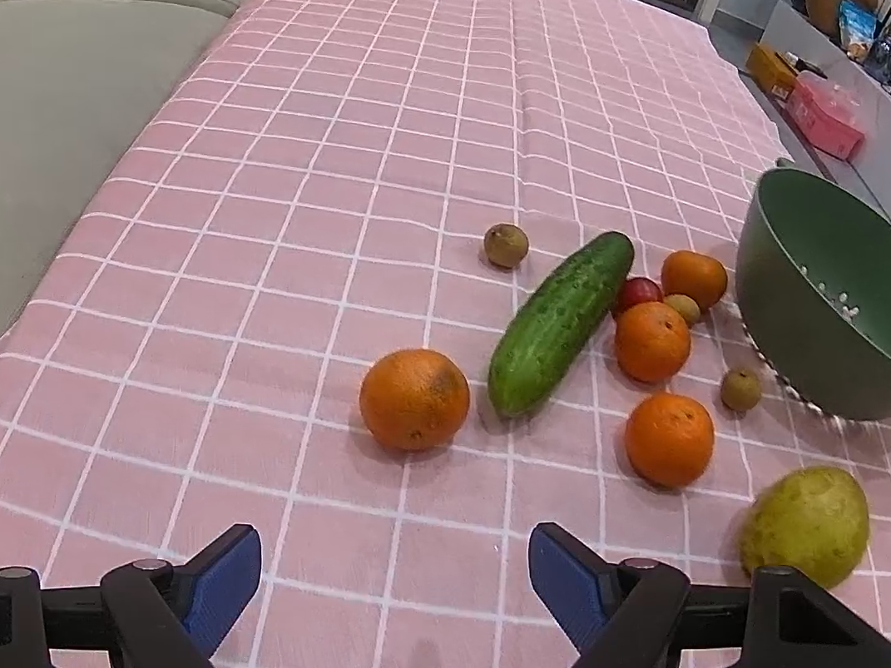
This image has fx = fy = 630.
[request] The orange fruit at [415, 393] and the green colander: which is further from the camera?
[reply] the green colander
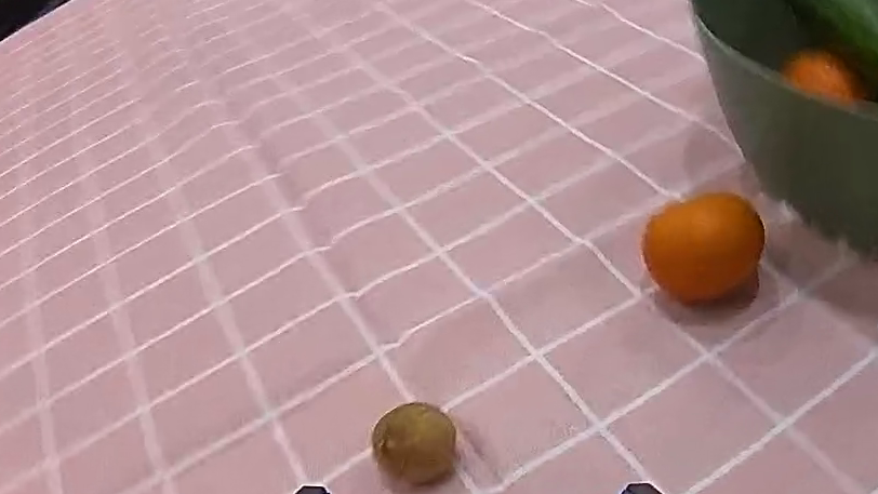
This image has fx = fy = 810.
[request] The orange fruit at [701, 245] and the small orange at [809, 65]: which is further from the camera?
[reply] the small orange
